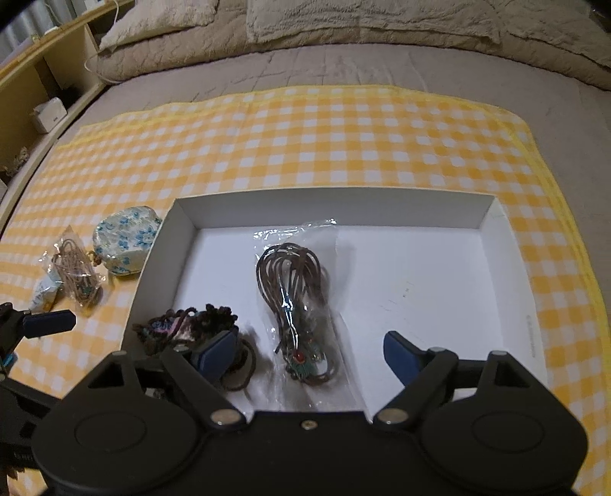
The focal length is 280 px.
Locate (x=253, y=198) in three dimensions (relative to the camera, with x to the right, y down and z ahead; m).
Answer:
(-0.057, -0.064, 0.262)

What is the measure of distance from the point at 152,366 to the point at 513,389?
0.108 meters

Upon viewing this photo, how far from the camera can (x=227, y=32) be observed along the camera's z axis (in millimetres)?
549

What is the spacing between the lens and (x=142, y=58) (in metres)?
0.560

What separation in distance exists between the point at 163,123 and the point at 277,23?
1.349 ft

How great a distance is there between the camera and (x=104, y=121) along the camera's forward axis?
1.606ft

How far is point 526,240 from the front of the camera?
256 mm

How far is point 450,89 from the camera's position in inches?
16.55

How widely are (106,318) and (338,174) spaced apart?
0.320 m

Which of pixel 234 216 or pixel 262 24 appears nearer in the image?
pixel 234 216

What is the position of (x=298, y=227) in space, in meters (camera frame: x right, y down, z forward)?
(-0.015, -0.038, 0.283)

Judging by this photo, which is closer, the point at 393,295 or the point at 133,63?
the point at 393,295

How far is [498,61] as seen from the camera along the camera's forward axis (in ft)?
1.666

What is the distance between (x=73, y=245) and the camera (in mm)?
291

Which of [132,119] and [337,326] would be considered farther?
[132,119]

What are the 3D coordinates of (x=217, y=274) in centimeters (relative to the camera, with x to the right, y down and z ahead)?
(-9.3, 1.0, 26.8)

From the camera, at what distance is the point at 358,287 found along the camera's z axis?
0.811 feet

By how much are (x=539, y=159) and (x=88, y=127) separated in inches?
37.52

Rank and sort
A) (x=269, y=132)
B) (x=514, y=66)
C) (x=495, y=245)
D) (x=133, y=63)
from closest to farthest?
1. (x=495, y=245)
2. (x=269, y=132)
3. (x=514, y=66)
4. (x=133, y=63)

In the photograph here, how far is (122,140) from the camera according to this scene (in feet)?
1.410

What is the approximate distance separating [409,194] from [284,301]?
14.6cm

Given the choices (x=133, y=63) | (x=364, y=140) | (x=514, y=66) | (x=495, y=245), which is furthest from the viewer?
(x=133, y=63)

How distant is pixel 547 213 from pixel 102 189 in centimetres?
66.3
